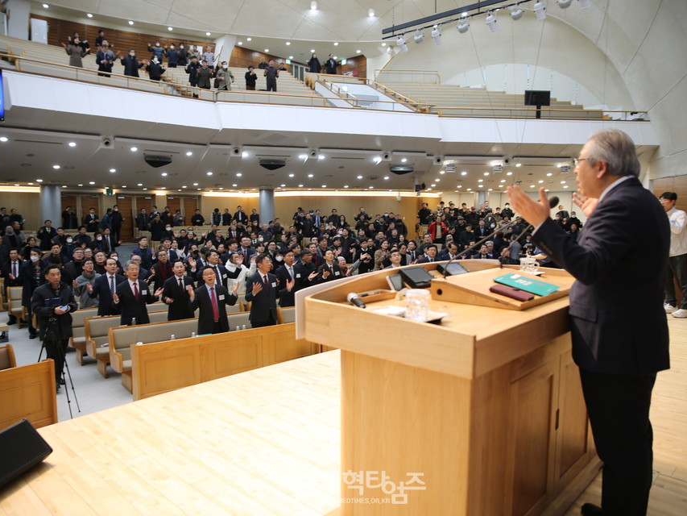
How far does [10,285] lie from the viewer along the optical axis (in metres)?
8.35

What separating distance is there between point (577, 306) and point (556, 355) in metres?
0.32

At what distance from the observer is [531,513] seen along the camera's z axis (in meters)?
1.73

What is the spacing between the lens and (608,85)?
1692cm

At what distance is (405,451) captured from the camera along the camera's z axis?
1483 mm

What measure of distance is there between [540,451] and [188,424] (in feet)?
7.79

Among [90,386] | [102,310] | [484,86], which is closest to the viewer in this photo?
[90,386]

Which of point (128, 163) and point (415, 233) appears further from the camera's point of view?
point (415, 233)

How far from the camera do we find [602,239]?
138 cm

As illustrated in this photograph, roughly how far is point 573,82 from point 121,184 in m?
18.7

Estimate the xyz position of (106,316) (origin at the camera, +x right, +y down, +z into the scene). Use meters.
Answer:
(-3.20, 0.79, 6.04)

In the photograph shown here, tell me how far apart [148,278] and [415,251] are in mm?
6217

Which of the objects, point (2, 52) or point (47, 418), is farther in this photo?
point (2, 52)

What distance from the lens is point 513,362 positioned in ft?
5.01

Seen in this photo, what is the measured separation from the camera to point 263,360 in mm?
5057

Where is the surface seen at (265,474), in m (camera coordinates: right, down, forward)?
(-0.43, 1.19, 2.48)

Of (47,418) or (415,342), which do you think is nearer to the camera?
(415,342)

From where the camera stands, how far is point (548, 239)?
54.8 inches

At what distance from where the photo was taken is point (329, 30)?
20.2 m

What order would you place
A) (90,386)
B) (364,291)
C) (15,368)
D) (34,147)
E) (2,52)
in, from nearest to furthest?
(364,291) < (15,368) < (90,386) < (2,52) < (34,147)

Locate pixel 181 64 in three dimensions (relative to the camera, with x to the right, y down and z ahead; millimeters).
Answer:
(-5597, -6669, 15496)

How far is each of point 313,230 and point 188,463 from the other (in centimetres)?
1380

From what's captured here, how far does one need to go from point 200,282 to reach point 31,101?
5536mm
